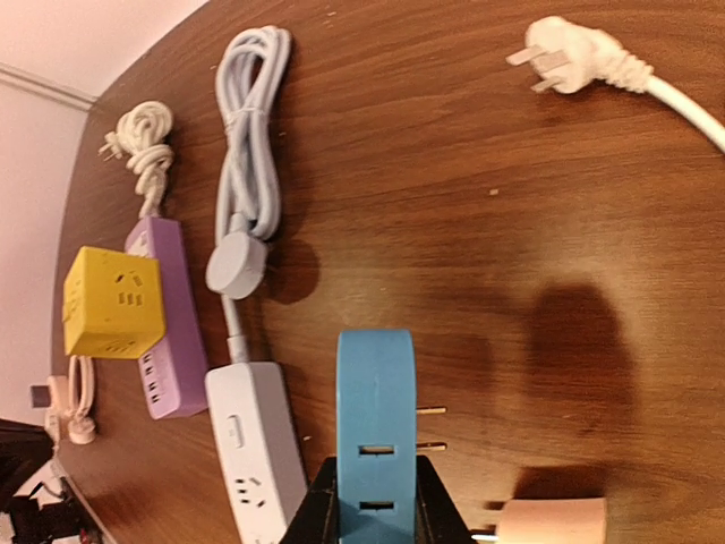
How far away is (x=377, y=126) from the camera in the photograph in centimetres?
20.2

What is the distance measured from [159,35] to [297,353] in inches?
20.71

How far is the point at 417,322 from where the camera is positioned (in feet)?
0.579

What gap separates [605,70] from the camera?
12.6 centimetres

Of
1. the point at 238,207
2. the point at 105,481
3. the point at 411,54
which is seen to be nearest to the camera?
the point at 411,54

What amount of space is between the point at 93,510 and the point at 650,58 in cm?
76.4

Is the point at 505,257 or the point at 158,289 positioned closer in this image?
the point at 505,257

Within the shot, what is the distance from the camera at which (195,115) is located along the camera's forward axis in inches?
12.40

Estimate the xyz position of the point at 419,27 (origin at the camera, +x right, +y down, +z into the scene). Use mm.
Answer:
(31, -144, 197)

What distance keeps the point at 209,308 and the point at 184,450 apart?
0.406 feet

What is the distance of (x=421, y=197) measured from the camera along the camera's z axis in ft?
0.601

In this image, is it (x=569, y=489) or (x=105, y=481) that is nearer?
(x=569, y=489)

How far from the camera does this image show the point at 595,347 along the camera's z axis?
133mm

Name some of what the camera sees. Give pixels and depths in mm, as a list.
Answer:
- strip [255, 455]: 184 mm
- plug [376, 421]: 74 mm

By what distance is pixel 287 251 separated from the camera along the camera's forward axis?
226 millimetres

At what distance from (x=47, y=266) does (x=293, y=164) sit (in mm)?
642

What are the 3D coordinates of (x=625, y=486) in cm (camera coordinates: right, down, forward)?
(10.6, 8.9, 11.6)

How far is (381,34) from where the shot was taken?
211mm
